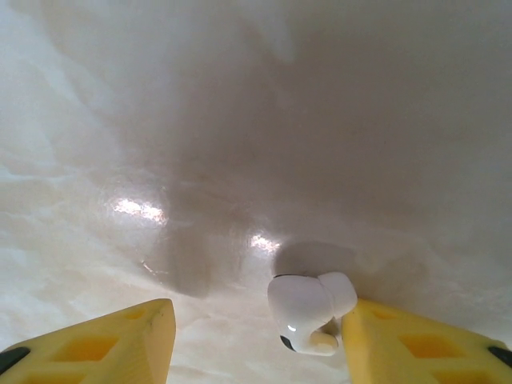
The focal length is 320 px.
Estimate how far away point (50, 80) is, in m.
0.076
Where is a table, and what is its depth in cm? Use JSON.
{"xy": [240, 120], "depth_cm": 7.2}
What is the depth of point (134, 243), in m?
0.094
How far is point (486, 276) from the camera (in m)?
0.079
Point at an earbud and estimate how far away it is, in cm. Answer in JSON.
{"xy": [308, 308], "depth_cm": 7.8}
